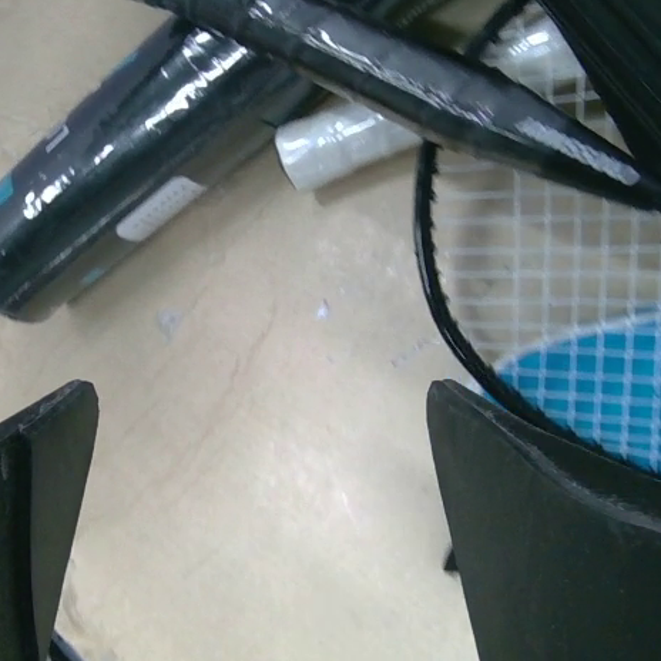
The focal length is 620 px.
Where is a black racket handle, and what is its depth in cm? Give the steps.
Pixel: (430, 87)
Edges: (462, 150), (498, 71)
Size in pixels = sqrt((498 - 462)^2 + (150 - 71)^2) = 87 px
Real size ≈ 2.3 cm
Distance = focal length * real size / size in pixels = 620 * 2.3 / 87 = 16.4 cm
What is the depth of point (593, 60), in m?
0.176
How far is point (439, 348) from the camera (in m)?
0.251
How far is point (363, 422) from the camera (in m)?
0.264
